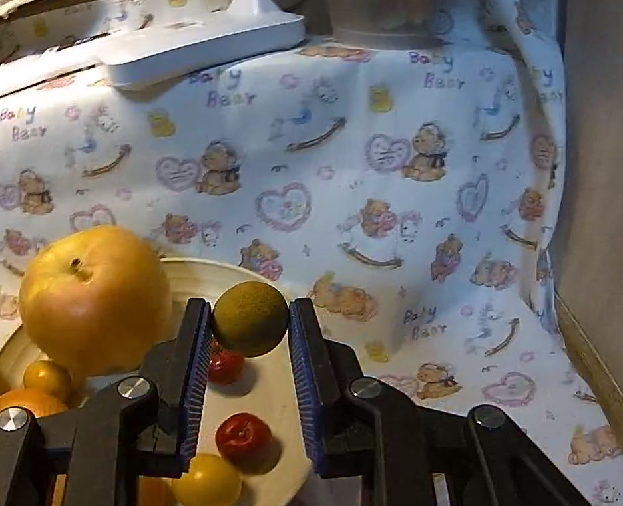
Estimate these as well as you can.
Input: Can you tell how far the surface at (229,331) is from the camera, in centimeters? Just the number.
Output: 11.7
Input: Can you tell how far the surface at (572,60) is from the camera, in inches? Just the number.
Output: 8.2
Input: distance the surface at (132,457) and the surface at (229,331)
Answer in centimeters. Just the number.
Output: 5.5
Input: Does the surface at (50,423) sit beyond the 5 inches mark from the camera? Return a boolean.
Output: false
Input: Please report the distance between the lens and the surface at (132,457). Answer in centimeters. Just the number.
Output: 6.4
